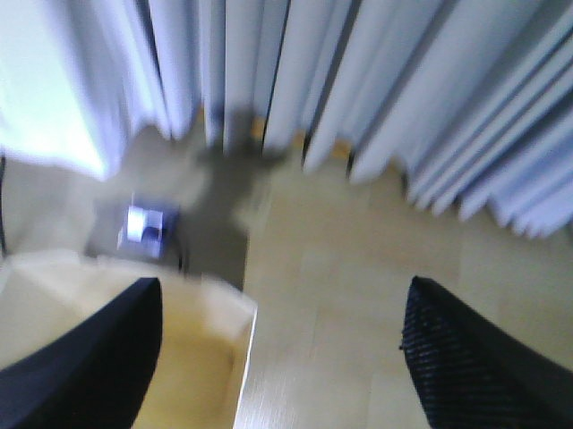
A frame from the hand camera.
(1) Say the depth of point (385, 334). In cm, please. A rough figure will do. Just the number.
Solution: 102
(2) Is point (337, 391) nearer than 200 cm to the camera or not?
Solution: yes
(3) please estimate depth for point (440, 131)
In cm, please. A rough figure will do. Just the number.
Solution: 97
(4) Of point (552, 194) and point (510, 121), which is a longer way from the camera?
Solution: point (552, 194)
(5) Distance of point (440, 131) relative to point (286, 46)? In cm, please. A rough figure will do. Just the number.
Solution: 39
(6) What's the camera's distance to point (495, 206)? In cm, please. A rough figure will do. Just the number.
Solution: 114
